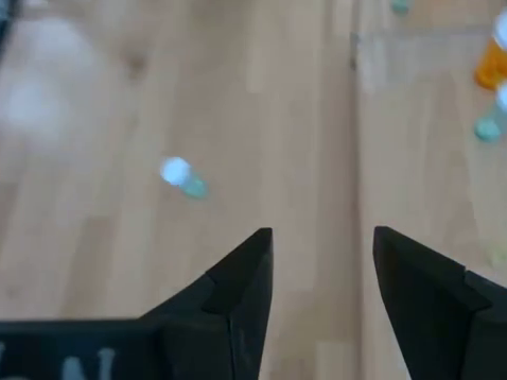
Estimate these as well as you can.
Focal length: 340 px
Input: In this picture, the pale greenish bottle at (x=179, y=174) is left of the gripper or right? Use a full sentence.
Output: To line up with the pale greenish bottle at (x=179, y=174), the gripper must shift left.
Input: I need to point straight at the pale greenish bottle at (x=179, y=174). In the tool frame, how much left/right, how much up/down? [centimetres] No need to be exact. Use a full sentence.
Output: In the gripper frame, pointing the fingers straight at the pale greenish bottle at (x=179, y=174) calls for a shift of 12 cm to the left and 5 cm down.
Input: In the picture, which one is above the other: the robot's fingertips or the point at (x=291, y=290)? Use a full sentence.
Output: In the picture, the robot's fingertips are above the point at (x=291, y=290).
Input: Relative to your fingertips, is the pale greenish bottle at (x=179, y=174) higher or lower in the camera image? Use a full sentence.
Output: The pale greenish bottle at (x=179, y=174) is higher in the camera image.
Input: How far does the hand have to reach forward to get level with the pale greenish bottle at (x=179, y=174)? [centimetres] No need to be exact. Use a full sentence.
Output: Measured along the approach axis, the fingertips are short of the pale greenish bottle at (x=179, y=174) by 22 cm.
